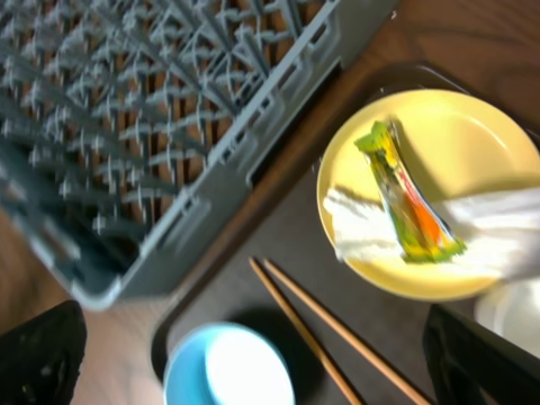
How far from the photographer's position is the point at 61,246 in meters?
0.342

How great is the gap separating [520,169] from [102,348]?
17.80 inches

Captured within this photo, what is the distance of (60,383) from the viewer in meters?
0.082

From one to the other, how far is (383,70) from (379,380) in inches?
11.67

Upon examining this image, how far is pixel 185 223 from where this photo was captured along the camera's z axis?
320mm

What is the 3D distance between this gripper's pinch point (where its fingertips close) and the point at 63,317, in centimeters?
4.6

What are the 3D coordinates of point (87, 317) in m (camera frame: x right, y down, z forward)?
(-0.214, 0.135, 0.413)

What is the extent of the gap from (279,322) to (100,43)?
1.293 ft

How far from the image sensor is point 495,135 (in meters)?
0.325

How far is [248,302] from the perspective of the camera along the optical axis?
0.370 m

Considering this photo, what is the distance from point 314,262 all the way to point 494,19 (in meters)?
0.288

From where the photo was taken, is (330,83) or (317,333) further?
(330,83)

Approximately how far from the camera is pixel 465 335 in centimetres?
8.1

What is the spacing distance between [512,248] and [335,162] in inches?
6.36

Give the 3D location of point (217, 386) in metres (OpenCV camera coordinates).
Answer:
(-0.053, 0.185, 0.364)

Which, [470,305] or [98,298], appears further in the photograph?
[470,305]

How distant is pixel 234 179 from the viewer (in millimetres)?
339

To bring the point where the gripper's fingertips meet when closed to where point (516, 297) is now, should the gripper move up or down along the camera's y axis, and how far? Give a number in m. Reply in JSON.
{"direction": "down", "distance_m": 0.028}

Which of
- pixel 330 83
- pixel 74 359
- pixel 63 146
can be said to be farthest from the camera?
pixel 63 146

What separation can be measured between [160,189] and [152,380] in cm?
20.6

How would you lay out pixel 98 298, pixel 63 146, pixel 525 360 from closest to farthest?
pixel 525 360
pixel 98 298
pixel 63 146

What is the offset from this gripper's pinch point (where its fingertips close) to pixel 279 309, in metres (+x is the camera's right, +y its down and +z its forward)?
(0.014, 0.071, 0.267)

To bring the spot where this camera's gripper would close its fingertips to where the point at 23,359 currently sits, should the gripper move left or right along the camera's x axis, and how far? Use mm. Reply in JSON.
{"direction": "left", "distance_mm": 44}

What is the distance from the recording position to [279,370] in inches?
13.83

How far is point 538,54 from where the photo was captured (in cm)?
34.2

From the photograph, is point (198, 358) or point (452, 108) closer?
point (452, 108)

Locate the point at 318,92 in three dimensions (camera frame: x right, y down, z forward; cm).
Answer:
(4.9, -11.0, 36.9)
